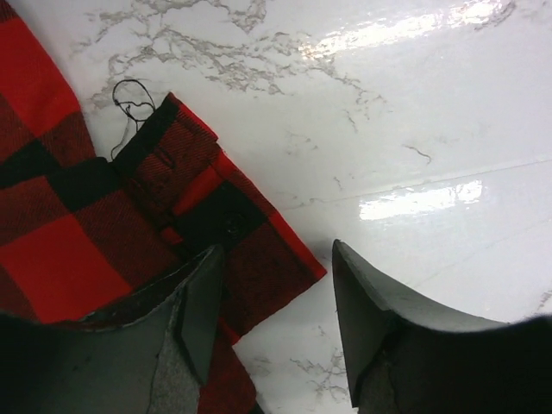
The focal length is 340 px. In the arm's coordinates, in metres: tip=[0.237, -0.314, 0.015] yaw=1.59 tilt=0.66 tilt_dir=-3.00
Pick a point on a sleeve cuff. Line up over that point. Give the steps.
Sleeve cuff: at (194, 194)
Spot straight below the gripper: (277, 249)
Error right in the picture ≈ -0.036 m
Error up in the picture ≈ 0.025 m
Picture right, in the arm's axes = (cos(yaw), sin(yaw)) = (cos(1.59), sin(1.59)) = (-0.019, 1.000)
Picture up, in the arm's axes = (-sin(yaw), cos(yaw)) = (-1.000, -0.019)
Move = error right × picture right + error up × picture up = -0.036 × (-0.019, 1.000) + 0.025 × (-1.000, -0.019) = (-0.024, -0.036) m
Target = tip + move = (0.237, -0.314) + (-0.024, -0.036) = (0.213, -0.350) m
Distance to move = √((-0.024)² + (-0.036)²) = 0.043 m
Already lined up (within 0.02 m)? 0.043 ≥ 0.02, so no
